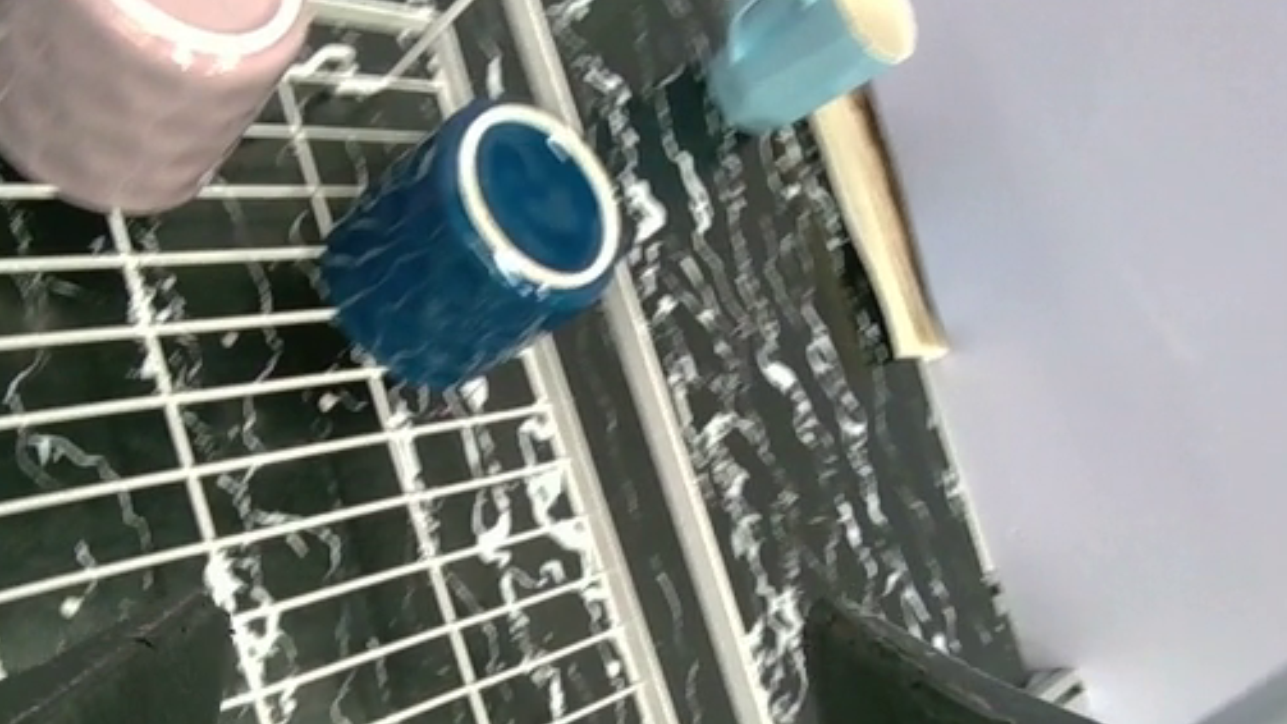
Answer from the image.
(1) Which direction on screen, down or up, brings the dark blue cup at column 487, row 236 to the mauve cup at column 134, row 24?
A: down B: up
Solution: B: up
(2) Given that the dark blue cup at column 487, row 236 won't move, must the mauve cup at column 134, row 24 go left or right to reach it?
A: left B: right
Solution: B: right
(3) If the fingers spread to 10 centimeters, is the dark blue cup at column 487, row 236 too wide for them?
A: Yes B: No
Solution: B: No
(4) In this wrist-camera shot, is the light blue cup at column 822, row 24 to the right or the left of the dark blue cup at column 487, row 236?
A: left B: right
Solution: B: right
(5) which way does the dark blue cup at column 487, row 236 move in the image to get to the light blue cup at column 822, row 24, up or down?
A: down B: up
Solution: B: up
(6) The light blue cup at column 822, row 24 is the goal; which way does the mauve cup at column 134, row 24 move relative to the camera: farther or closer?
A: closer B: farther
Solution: B: farther
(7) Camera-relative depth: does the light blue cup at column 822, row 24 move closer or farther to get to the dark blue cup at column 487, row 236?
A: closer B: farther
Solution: A: closer
